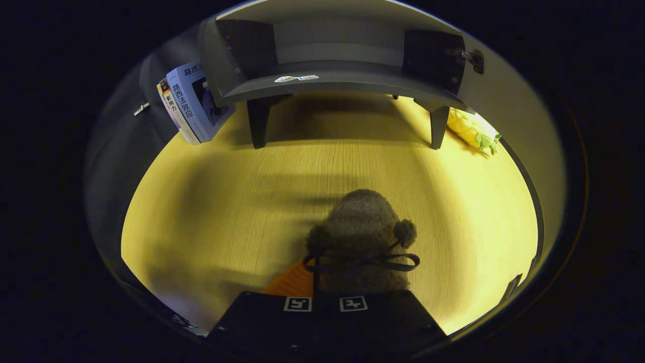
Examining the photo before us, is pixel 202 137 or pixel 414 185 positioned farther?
pixel 202 137

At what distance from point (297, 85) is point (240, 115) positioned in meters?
0.314

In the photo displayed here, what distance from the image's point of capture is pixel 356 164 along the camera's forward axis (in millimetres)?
251

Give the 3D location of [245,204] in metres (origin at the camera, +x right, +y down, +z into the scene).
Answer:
(-0.114, 0.027, 0.210)

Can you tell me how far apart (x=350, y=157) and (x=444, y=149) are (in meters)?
0.214

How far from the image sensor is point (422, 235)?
0.601 ft

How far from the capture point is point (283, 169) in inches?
9.69

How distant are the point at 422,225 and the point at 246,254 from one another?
23.1cm

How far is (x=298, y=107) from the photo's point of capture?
0.362m

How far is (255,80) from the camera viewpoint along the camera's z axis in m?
0.191

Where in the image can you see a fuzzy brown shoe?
(360, 242)

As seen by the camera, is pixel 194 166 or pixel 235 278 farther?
pixel 194 166

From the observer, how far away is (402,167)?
0.813 feet

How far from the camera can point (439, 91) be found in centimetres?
16.2

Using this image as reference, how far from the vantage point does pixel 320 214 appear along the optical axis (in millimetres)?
204

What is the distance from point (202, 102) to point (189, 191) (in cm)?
25.2

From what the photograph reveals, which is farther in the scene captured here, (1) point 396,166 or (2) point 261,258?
(1) point 396,166

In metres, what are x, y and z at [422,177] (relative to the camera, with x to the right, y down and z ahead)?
(0.154, -0.020, 0.237)
